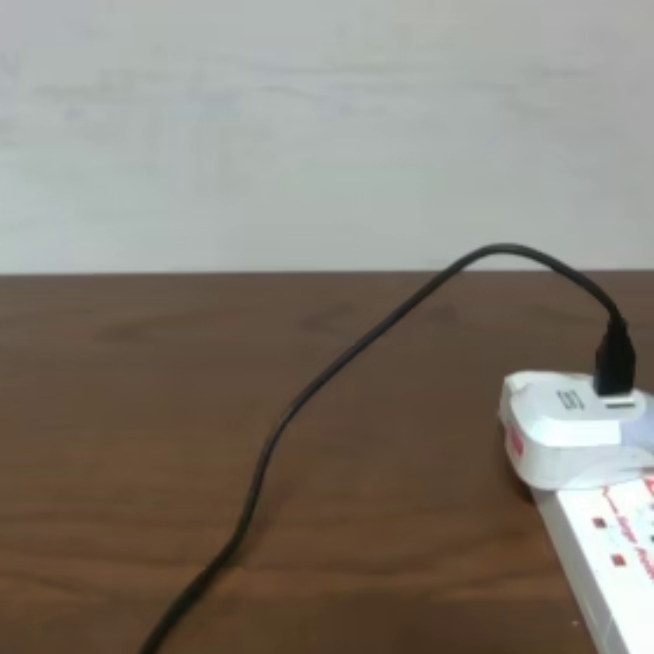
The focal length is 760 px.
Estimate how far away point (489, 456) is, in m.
0.40
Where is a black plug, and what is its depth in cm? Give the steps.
Position in the image: (615, 349)
Edge pixels: (614, 321), (614, 395)
Apparent size = 395 − 321 = 74 px
Actual size ≈ 3.3 cm
Depth = focal length × actual size / apparent size = 760 × 3.3 / 74 = 33.9 cm
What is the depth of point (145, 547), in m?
0.34
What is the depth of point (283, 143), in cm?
56.1
